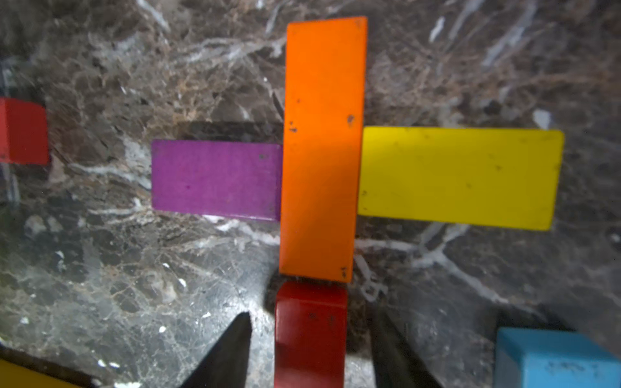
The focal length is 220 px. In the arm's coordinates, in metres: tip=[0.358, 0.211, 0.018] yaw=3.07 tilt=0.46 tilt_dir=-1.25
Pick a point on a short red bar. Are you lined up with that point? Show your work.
Short red bar: pixel (310, 335)
Where the gripper would land: (308, 323)
Gap right in the picture ≈ 0.003 m
Gap up in the picture ≈ 0.000 m
Picture right, in the arm's axes = (cos(yaw), sin(yaw)) = (cos(3.07), sin(3.07)) = (-0.997, 0.072)
Picture up, in the arm's axes = (-sin(yaw), cos(yaw)) = (-0.072, -0.997)
Move = gap right · picture right + gap up · picture up = 0.003 · (-0.997, 0.072) + 0.000 · (-0.072, -0.997) = (-0.003, 0.000) m
Target = tip + move = (0.358, 0.211) + (-0.003, 0.000) = (0.355, 0.211) m
Length of the move = √((-0.003)² + 0.000²) = 0.003 m
Lined up (within 0.02 m)? 0.003 < 0.02, so yes
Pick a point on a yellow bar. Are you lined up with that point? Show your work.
Yellow bar: pixel (460, 177)
Where the gripper would land: (308, 323)
Gap right in the picture ≈ 0.053 m
Gap up in the picture ≈ 0.058 m
Picture right, in the arm's axes = (cos(yaw), sin(yaw)) = (cos(3.07), sin(3.07)) = (-0.997, 0.072)
Picture up, in the arm's axes = (-sin(yaw), cos(yaw)) = (-0.072, -0.997)
Move = gap right · picture right + gap up · picture up = 0.053 · (-0.997, 0.072) + 0.058 · (-0.072, -0.997) = (-0.057, -0.054) m
Target = tip + move = (0.358, 0.211) + (-0.057, -0.054) = (0.301, 0.157) m
Length of the move = √((-0.057)² + (-0.054)²) = 0.079 m
Lined up (within 0.02 m)? 0.079 ≥ 0.02, so no
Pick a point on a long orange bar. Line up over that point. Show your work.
Long orange bar: pixel (320, 147)
Where the gripper would land: (308, 323)
Gap right in the picture ≈ 0.006 m
Gap up in the picture ≈ 0.069 m
Picture right, in the arm's axes = (cos(yaw), sin(yaw)) = (cos(3.07), sin(3.07)) = (-0.997, 0.072)
Picture up, in the arm's axes = (-sin(yaw), cos(yaw)) = (-0.072, -0.997)
Move = gap right · picture right + gap up · picture up = 0.006 · (-0.997, 0.072) + 0.069 · (-0.072, -0.997) = (-0.011, -0.068) m
Target = tip + move = (0.358, 0.211) + (-0.011, -0.068) = (0.347, 0.143) m
Length of the move = √((-0.011)² + (-0.068)²) = 0.069 m
Lined up already (within 0.02 m)? 0.069 ≥ 0.02, so no
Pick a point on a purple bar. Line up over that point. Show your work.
Purple bar: pixel (215, 179)
Where the gripper would land: (308, 323)
Gap right in the picture ≈ -0.037 m
Gap up in the picture ≈ 0.057 m
Picture right, in the arm's axes = (cos(yaw), sin(yaw)) = (cos(3.07), sin(3.07)) = (-0.997, 0.072)
Picture up, in the arm's axes = (-sin(yaw), cos(yaw)) = (-0.072, -0.997)
Move = gap right · picture right + gap up · picture up = -0.037 · (-0.997, 0.072) + 0.057 · (-0.072, -0.997) = (0.033, -0.059) m
Target = tip + move = (0.358, 0.211) + (0.033, -0.059) = (0.391, 0.152) m
Length of the move = √(0.033² + (-0.059)²) = 0.068 m
Lined up already (within 0.02 m)? 0.068 ≥ 0.02, so no
